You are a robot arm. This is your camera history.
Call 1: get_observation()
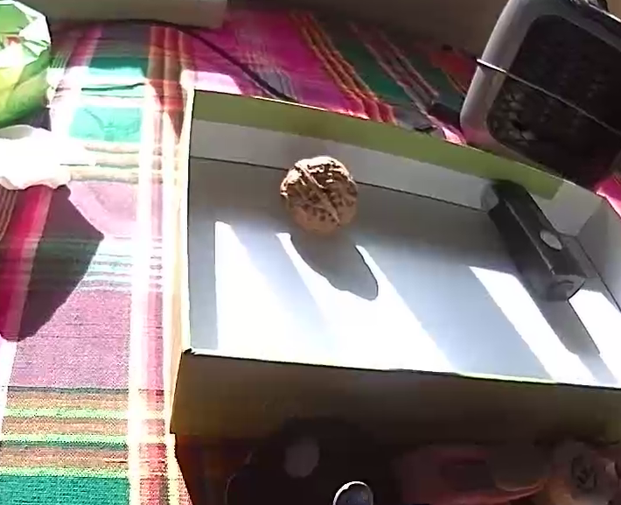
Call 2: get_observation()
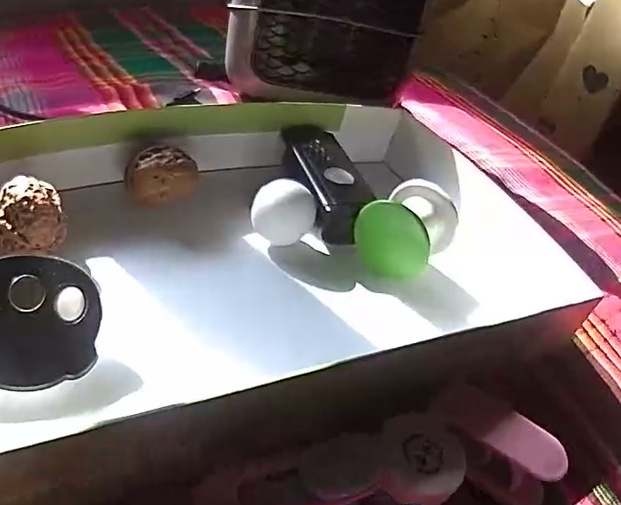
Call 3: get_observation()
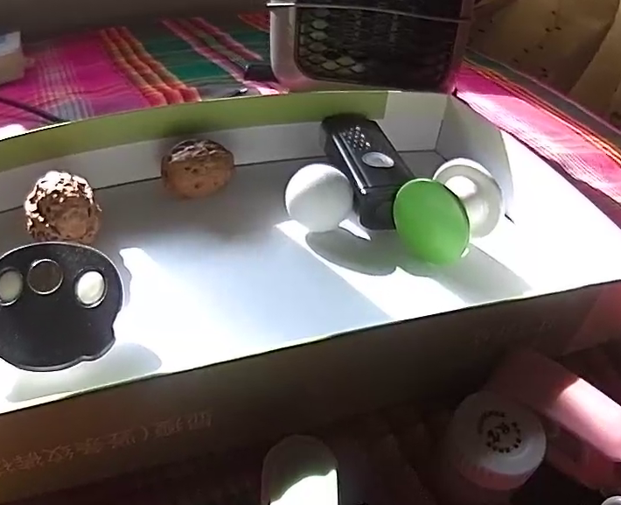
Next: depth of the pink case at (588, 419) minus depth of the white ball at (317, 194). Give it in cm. -7.4 cm.
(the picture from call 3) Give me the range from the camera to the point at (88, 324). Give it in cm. It's roughly 14.4 cm from the lens.
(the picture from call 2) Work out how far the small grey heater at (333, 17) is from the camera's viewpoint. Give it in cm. 29.6 cm, roughly.
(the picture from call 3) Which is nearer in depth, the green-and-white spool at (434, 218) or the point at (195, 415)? Pretty sure it's the point at (195, 415).
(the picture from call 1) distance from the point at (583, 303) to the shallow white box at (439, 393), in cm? Close to 15.9 cm.
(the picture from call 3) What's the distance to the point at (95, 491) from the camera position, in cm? About 11.8 cm from the camera.
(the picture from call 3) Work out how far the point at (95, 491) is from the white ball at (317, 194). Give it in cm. Best guess: 12.7 cm.
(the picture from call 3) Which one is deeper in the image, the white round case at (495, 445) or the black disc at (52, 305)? The more distant is the black disc.
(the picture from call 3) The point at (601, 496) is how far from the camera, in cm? Roughly 13.1 cm.
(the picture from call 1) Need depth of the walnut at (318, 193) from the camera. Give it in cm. It's roughly 20.8 cm from the lens.
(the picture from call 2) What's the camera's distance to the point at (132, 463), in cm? It's about 11.2 cm away.
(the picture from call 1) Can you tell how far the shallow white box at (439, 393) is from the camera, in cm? Roughly 13.9 cm.
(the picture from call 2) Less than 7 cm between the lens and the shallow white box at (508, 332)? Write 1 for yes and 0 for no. 0
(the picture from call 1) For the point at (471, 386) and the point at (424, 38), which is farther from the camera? The point at (424, 38) is the more distant one.
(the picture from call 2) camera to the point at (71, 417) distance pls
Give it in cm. 13.4 cm.
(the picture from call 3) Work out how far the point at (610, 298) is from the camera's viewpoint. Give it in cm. It's 15.8 cm away.
